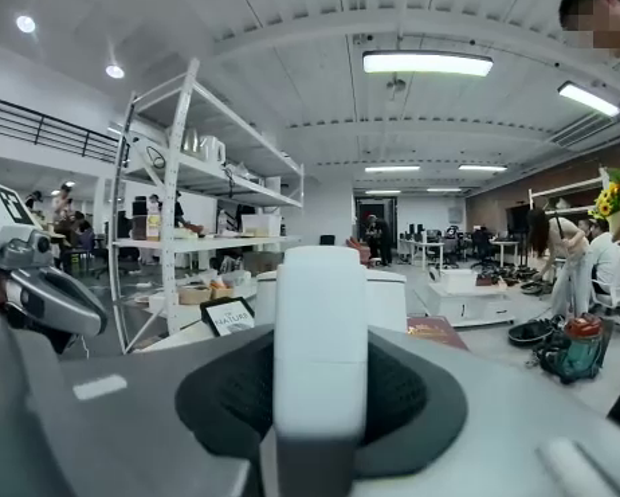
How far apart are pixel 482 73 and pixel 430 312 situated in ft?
8.215

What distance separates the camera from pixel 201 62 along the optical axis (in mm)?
1386

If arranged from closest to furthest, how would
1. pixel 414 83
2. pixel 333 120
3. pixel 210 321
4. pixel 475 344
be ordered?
1. pixel 210 321
2. pixel 475 344
3. pixel 414 83
4. pixel 333 120

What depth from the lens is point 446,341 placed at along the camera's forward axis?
0.407m

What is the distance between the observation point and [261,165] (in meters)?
2.257

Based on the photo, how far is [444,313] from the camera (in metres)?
1.780

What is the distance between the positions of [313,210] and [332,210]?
21.36 inches

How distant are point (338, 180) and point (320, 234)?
1637mm

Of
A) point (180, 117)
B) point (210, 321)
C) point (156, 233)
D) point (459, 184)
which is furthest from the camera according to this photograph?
point (459, 184)

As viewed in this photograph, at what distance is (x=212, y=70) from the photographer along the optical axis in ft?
5.029

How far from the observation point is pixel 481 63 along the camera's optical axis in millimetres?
954

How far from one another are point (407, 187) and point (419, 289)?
9.559 feet

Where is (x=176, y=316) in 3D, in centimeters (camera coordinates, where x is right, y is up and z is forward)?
(-62.6, -32.7, 86.6)

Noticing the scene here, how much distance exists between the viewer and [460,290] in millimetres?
1713

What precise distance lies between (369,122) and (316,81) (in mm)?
1260

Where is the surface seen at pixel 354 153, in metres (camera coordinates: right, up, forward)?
(1.017, 2.166, 4.277)

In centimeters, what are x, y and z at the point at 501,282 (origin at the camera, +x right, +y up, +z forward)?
(204.6, -43.0, 167.9)

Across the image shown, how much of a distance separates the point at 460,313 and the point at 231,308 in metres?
2.146

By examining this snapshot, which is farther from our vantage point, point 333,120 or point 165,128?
point 333,120

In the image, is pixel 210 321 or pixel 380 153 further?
pixel 380 153

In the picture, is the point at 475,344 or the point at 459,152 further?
the point at 459,152

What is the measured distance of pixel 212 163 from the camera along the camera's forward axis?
48.48 inches

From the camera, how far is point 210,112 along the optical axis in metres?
1.084
